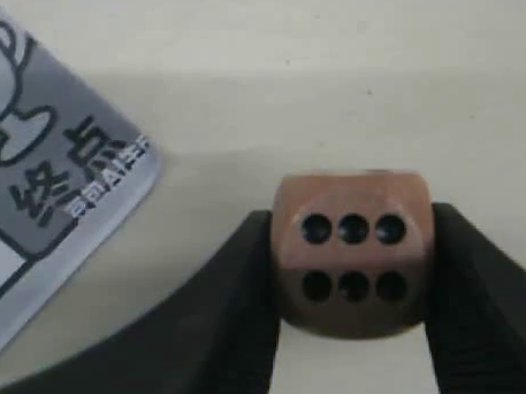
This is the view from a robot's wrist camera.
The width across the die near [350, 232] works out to 1.2 in.
